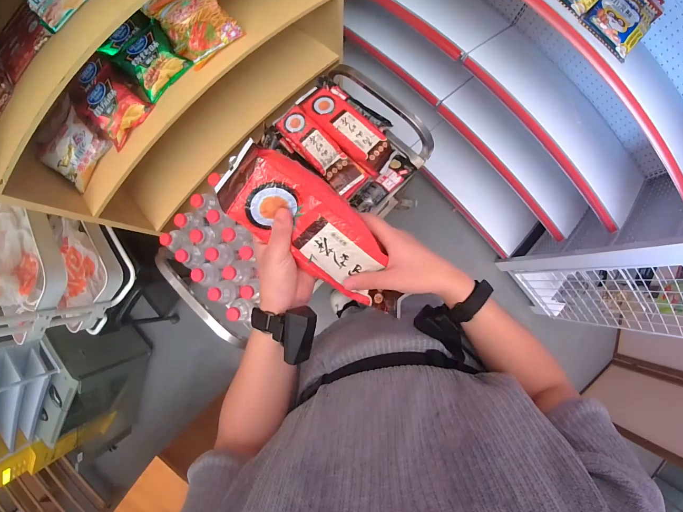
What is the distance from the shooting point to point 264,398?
0.37 metres

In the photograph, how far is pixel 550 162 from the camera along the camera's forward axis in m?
1.02

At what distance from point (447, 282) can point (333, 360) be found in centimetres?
18.5

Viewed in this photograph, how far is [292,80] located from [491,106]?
0.73 meters

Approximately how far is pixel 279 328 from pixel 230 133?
2.594 feet

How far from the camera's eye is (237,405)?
37.2cm

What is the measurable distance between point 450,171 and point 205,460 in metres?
1.39

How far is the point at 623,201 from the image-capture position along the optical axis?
0.76 m

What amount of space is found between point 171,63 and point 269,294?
0.59 meters

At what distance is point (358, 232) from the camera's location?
15.29 inches

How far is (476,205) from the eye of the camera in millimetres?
1367

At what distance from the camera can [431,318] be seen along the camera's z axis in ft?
1.37

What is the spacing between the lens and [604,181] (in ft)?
2.49

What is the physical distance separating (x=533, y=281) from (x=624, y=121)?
0.84 metres

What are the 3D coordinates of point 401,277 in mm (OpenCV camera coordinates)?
(76, 27, 409)

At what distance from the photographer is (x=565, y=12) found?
1.343ft

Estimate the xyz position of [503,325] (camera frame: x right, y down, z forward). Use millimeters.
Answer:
(199, 86, 360)

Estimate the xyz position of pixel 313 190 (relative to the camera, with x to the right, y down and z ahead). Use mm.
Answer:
(-32, -74, 361)
